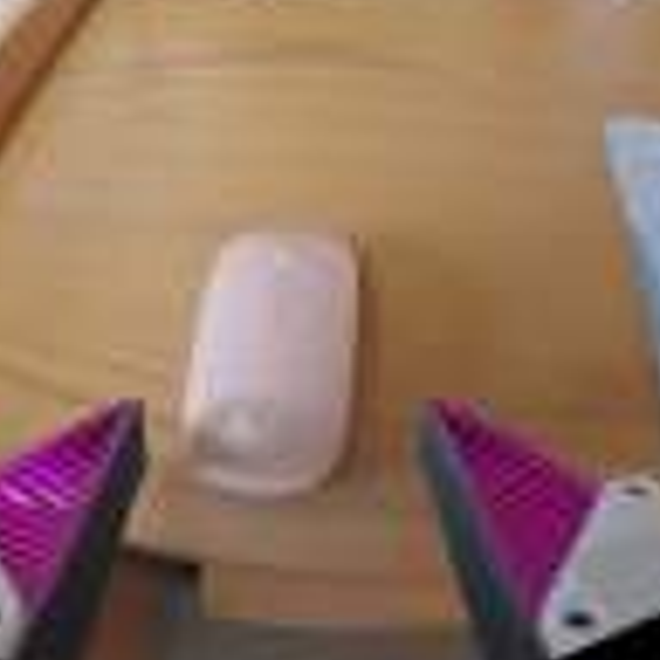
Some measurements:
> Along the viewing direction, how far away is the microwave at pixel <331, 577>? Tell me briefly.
I can't see the microwave here.
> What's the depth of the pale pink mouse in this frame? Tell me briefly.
Around 21.9 cm.
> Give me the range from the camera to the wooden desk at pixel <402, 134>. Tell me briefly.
It's 31.1 cm away.
